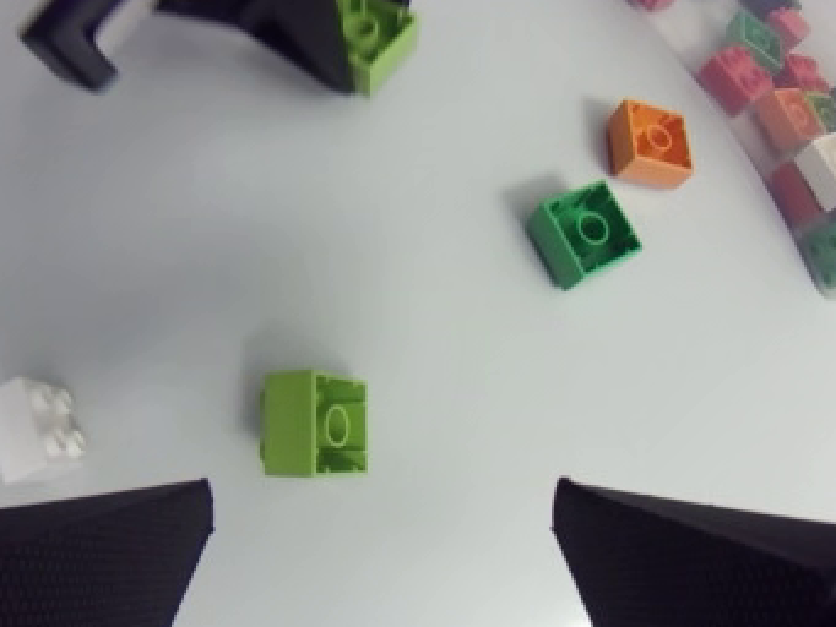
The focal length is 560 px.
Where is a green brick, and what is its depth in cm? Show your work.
Pixel: (332, 415)
Edge pixels: (313, 371), (313, 473)
Apparent span = 473 − 371 = 102 px
True span ≈ 3.0 cm
Distance = focal length × true span ÷ apparent span = 560 × 3.0 ÷ 102 = 16.5 cm
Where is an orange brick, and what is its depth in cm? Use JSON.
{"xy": [648, 138], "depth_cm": 20.8}
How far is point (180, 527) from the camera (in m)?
0.090
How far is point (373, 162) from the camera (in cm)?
21.4
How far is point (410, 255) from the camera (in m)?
0.208
